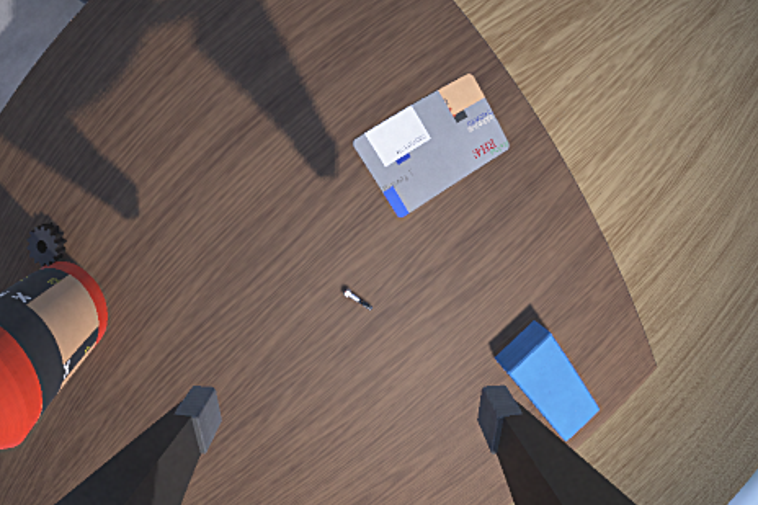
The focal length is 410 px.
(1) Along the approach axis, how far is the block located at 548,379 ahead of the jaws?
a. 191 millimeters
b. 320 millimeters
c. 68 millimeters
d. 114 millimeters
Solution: d.
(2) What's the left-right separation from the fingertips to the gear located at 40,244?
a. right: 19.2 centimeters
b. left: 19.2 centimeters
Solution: b.
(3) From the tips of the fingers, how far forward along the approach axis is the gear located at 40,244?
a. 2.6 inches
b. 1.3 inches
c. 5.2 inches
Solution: a.
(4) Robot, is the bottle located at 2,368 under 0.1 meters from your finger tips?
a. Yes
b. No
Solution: b.
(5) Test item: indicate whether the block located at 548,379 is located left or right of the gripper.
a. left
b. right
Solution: b.
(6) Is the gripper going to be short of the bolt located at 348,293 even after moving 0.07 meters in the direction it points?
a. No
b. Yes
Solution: b.
